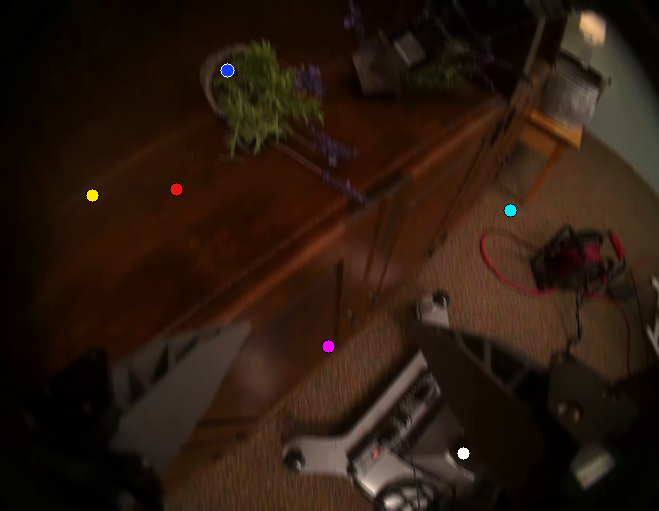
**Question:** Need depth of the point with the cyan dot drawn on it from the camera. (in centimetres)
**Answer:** 124.8

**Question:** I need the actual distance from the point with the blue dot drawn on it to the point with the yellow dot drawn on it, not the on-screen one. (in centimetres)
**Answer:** 24.3

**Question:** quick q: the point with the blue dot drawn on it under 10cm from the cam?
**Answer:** no

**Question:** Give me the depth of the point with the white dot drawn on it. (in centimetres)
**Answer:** 52.3

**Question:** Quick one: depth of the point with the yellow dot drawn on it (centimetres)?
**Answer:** 27.9

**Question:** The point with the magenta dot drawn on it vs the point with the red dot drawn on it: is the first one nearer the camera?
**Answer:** no

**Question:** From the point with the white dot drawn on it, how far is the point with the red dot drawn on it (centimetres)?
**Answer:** 79.5

